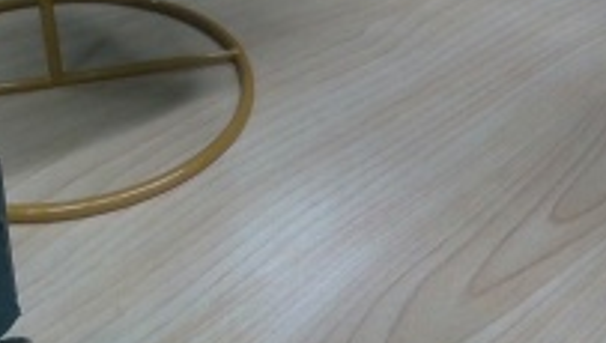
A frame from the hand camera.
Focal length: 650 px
Which one is deeper in the image, the point at column 55, row 55 or the point at column 473, row 58?
The point at column 473, row 58
please estimate depth for the point at column 225, row 82
Approximately 10.6 inches
What's the z-distance of the point at column 320, row 82 from the camera?
Approximately 10.9 inches
Measure the straight-line distance from the point at column 485, row 341 to the point at column 320, row 82.
Approximately 5.3 inches
What's the distance to the point at column 303, row 293 from the camera position?
Approximately 7.5 inches
How far apart are the point at column 473, row 58 and the point at column 55, row 55 in real space, point to point?
Approximately 7.3 inches
